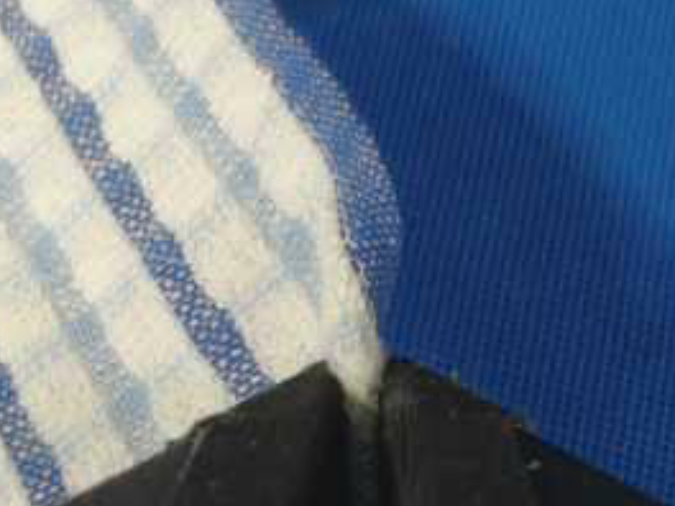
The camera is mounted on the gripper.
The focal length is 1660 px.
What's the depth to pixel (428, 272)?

About 0.219 m

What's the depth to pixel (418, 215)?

About 0.223 m

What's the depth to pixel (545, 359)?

About 0.212 m

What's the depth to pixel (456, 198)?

About 0.224 m

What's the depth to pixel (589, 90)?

About 0.230 m

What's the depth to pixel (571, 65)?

About 0.232 m

